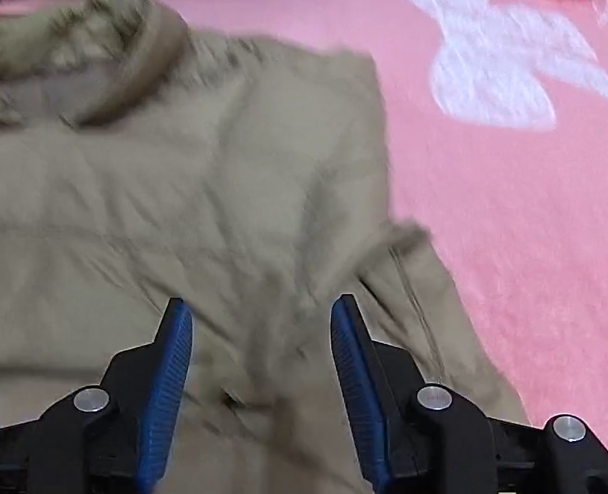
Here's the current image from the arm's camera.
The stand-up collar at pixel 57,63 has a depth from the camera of 13.7 inches.
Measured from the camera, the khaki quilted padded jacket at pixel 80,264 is 8.4 inches away.
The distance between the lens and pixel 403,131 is 12.0 inches.
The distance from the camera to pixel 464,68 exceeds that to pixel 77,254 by 5.4 inches.
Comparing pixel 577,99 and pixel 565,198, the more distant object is pixel 577,99.
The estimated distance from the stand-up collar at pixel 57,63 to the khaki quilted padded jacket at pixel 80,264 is 9.6 inches.
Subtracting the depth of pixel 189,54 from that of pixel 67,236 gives -3.5 inches.
